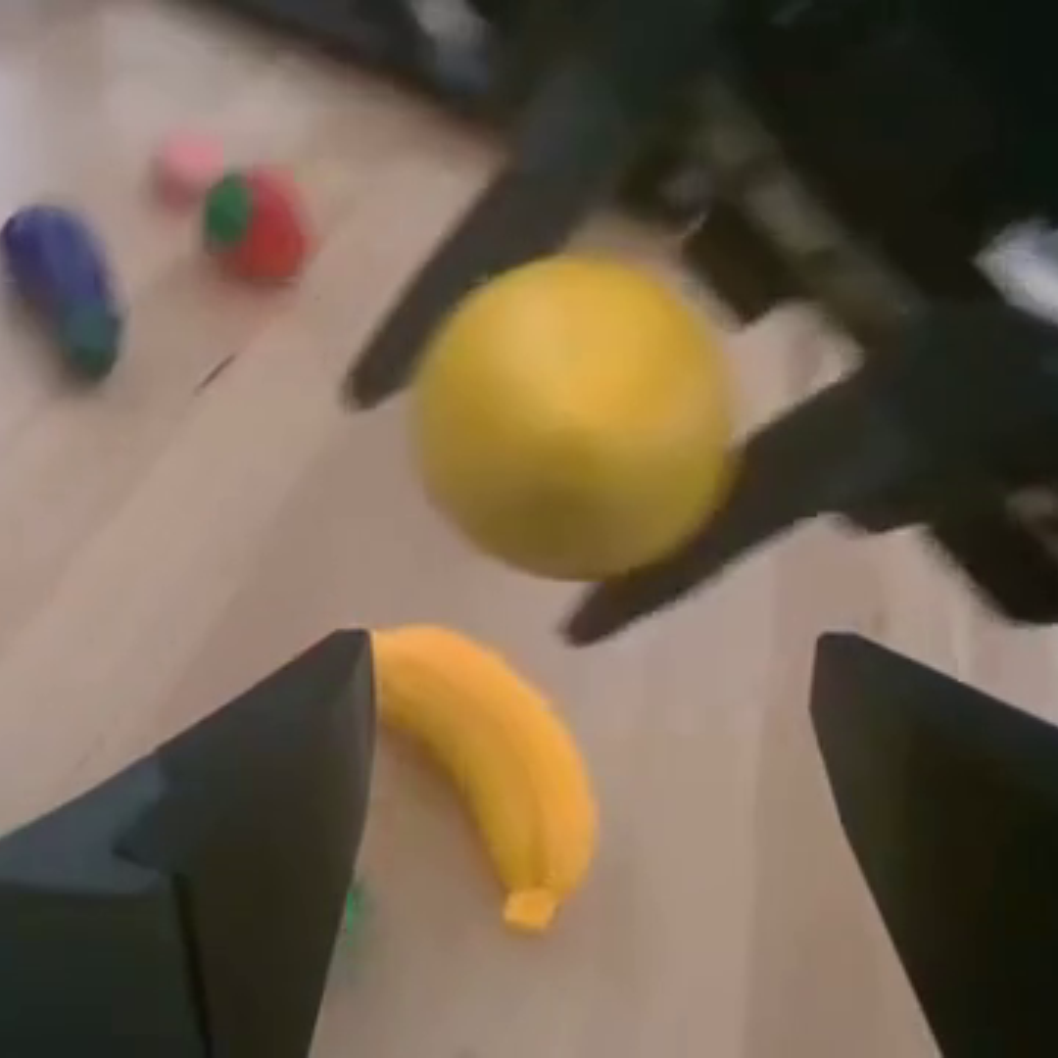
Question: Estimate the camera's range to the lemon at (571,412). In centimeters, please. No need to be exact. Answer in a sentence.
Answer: In this image, the depth of the lemon at (571,412) is roughly 11 cm.

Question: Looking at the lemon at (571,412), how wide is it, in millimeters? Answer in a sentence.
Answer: Measured across, the lemon at (571,412) comes to 42 mm.

